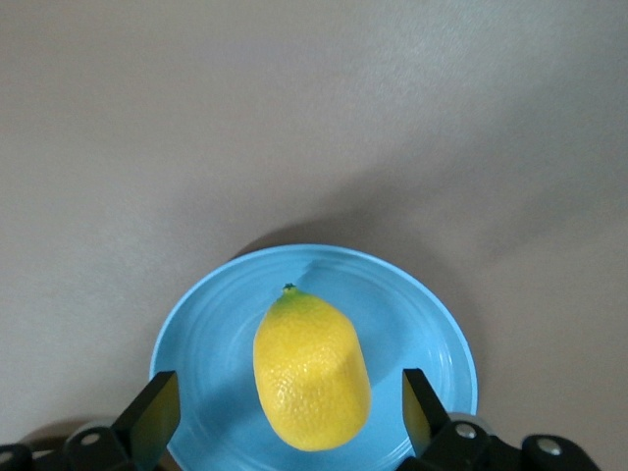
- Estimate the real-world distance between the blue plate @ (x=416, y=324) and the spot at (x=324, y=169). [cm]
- ~10.9 cm.
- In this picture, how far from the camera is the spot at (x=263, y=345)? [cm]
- ~19.6 cm.
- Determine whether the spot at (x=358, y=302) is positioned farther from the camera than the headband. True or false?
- I can't tell, because I don't see any headband.
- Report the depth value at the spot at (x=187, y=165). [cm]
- ~23.0 cm.
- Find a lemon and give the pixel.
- (x=311, y=368)
